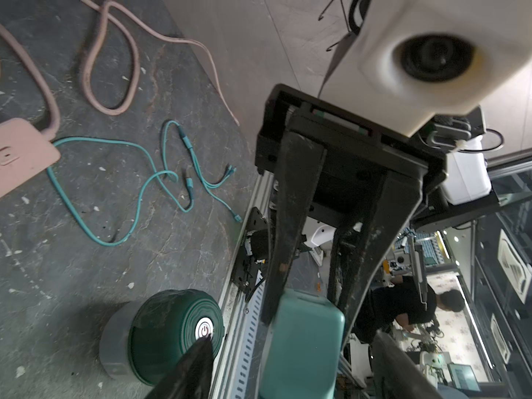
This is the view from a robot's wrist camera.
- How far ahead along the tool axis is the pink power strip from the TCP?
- 15.0 centimetres
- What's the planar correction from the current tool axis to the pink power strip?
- Left: 24.6 centimetres, up: 3.1 centimetres
